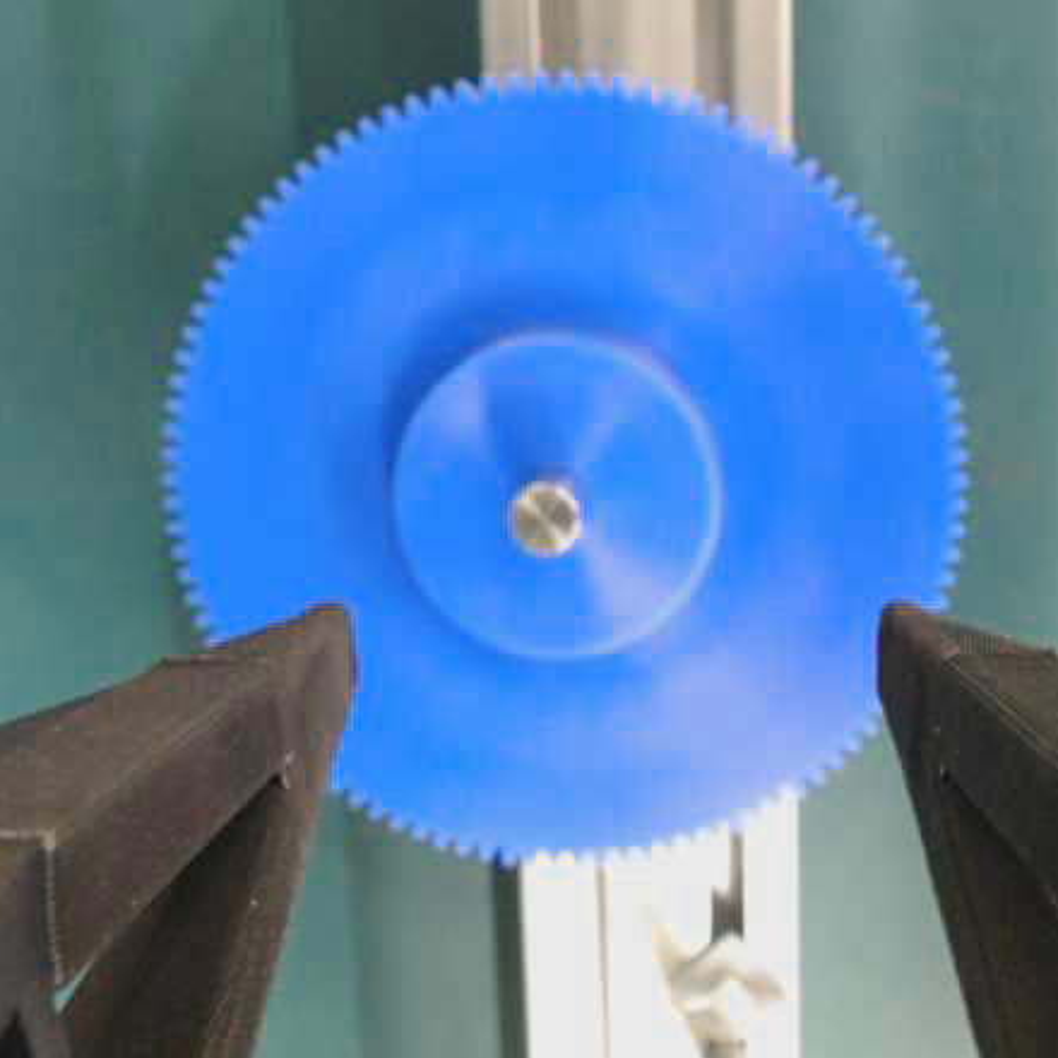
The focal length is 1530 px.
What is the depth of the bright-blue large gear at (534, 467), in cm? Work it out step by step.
Real span ≈ 15.1 cm
Endpoints: (168, 499), (961, 431)
Span in pixels = sqrt((961 - 168)^2 + (499 - 431)^2) = 796 px
Depth = focal length * real span / span in pixels = 1530 * 15.1 / 796 = 29.0 cm
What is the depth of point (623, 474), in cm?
28.0
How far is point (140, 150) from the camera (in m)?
0.328
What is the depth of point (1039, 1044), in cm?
12.4
